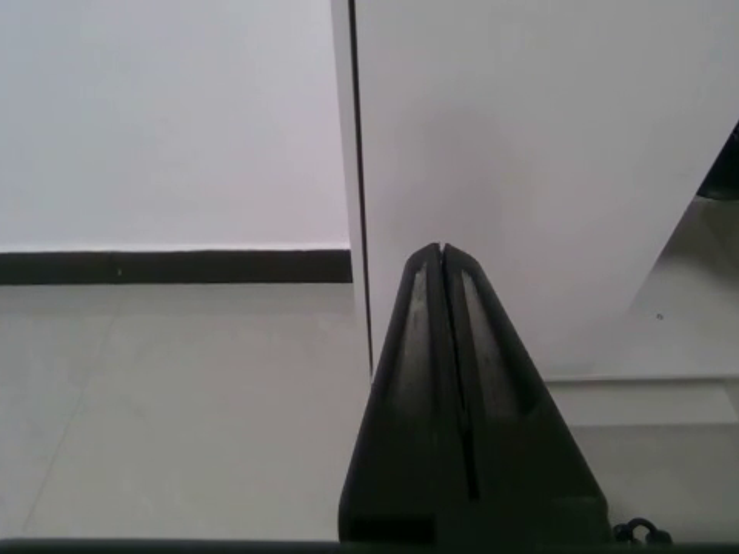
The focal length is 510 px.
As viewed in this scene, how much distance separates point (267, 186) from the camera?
555mm

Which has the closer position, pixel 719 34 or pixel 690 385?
pixel 719 34

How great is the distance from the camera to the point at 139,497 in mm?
519

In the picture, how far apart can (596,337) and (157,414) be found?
465 millimetres

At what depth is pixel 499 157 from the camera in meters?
0.273

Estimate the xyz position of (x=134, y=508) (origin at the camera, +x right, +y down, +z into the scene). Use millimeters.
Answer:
(-236, 233, 513)

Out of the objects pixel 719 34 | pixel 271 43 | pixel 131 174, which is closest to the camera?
pixel 719 34

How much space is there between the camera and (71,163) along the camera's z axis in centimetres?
54.2

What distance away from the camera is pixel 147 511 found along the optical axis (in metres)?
0.510

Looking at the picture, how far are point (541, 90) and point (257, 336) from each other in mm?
465

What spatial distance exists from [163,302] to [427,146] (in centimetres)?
49.0

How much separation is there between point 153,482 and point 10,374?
0.758 feet

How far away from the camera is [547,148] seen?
26.9 cm

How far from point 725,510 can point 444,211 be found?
486 mm

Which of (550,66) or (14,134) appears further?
(14,134)

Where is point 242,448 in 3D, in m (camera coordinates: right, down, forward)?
(-0.136, 0.184, 0.544)

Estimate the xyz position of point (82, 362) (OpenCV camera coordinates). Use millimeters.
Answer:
(-338, 101, 608)

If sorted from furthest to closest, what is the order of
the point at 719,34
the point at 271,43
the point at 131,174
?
1. the point at 131,174
2. the point at 271,43
3. the point at 719,34

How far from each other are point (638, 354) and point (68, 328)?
65.2cm

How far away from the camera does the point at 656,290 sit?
52.0 centimetres

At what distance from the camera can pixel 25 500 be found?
20.58 inches

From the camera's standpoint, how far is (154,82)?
478mm
